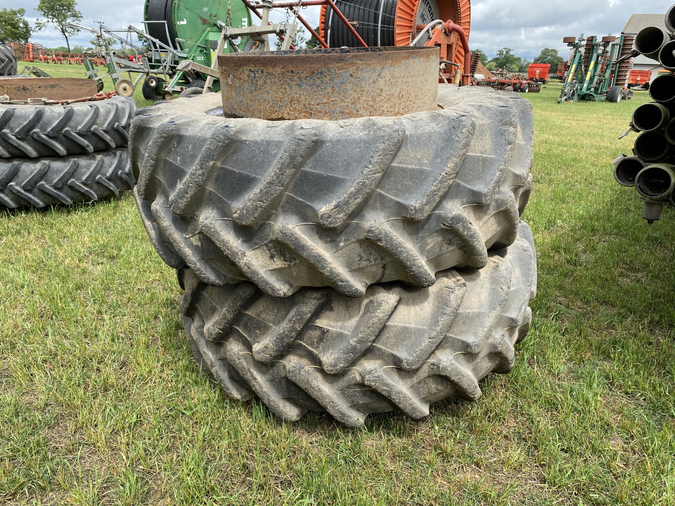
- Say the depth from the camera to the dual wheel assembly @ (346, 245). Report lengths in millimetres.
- 2483 mm
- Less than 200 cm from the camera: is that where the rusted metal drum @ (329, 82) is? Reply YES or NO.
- NO
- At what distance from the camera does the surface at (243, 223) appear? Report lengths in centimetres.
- 248.6 cm
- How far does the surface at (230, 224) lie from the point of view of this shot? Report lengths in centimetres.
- 257.0 cm
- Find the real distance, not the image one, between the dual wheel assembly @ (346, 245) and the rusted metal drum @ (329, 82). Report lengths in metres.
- 0.742 m
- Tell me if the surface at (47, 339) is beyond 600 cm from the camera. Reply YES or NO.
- NO
